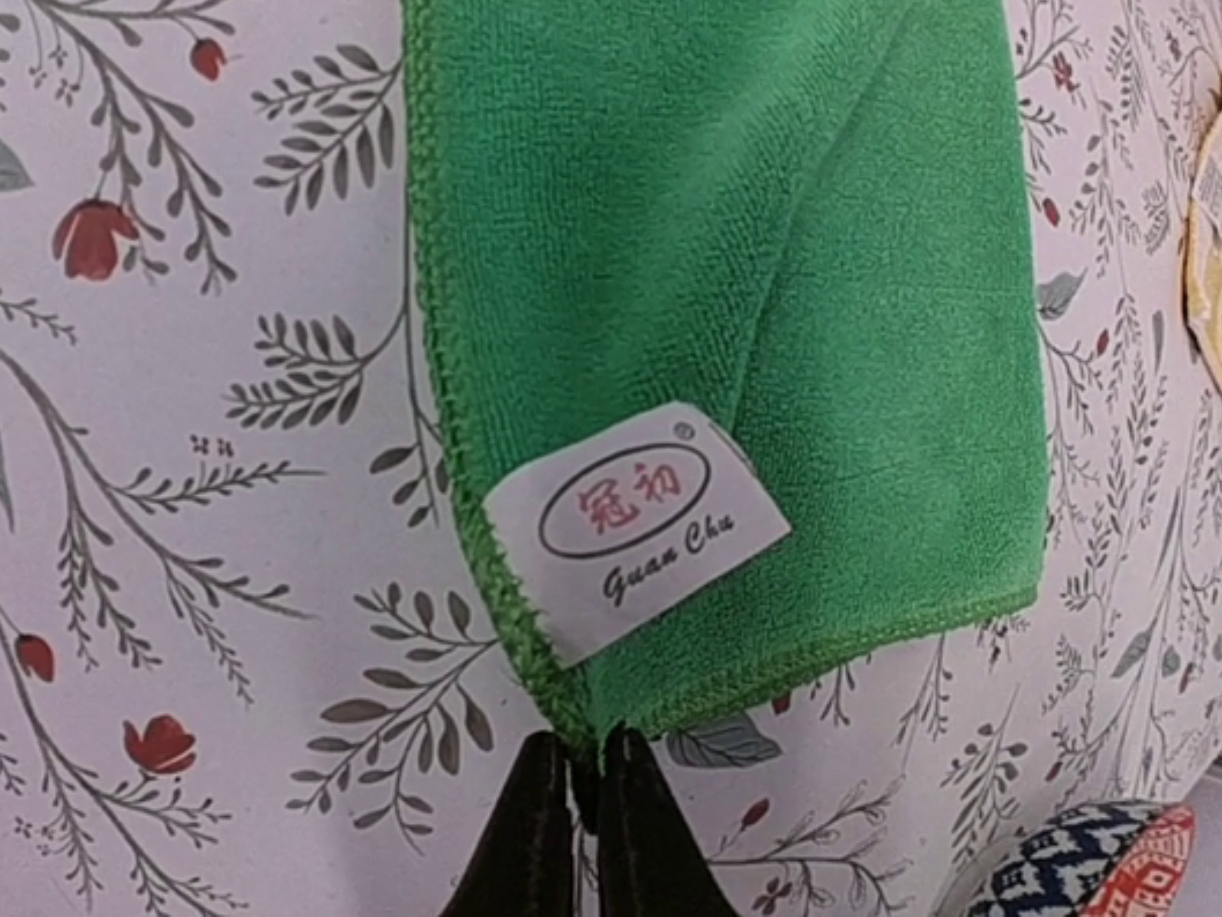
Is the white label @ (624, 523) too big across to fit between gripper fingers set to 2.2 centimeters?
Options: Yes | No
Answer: Yes
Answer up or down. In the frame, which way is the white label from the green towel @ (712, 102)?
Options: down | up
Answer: down
